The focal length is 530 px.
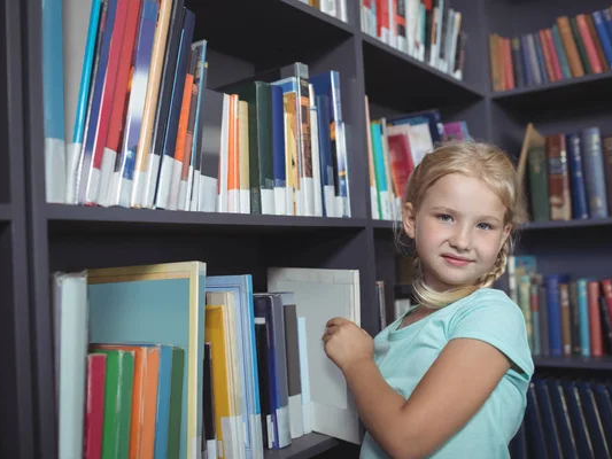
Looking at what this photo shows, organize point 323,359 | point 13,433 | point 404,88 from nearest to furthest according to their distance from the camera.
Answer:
point 13,433
point 323,359
point 404,88

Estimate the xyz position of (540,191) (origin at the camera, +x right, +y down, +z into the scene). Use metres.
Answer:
(0.85, -0.14, 1.92)

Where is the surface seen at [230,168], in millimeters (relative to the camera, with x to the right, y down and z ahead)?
(-152, -123, 1073)

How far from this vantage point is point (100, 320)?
0.97 m

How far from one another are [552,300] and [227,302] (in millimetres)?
1349

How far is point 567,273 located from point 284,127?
156 cm

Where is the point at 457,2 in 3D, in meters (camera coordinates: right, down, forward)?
(0.60, -0.90, 2.10)

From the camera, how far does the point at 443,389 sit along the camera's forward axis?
0.87m

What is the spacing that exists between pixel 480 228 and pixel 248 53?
0.80 meters

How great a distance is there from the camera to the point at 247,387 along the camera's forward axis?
105 centimetres

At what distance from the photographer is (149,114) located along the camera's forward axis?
0.88 m

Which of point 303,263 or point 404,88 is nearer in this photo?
point 303,263

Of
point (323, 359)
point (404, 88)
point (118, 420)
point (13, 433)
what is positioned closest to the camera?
point (13, 433)

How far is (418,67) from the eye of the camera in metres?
1.60

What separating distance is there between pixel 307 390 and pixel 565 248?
1.46m

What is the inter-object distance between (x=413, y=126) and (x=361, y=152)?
44 cm

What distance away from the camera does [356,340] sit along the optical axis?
1.13m

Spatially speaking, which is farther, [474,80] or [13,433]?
[474,80]

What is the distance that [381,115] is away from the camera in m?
2.01

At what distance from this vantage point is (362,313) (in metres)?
1.30

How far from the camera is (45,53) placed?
75 centimetres

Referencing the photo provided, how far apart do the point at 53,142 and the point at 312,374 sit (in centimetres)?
77

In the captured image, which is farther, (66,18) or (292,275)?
(292,275)
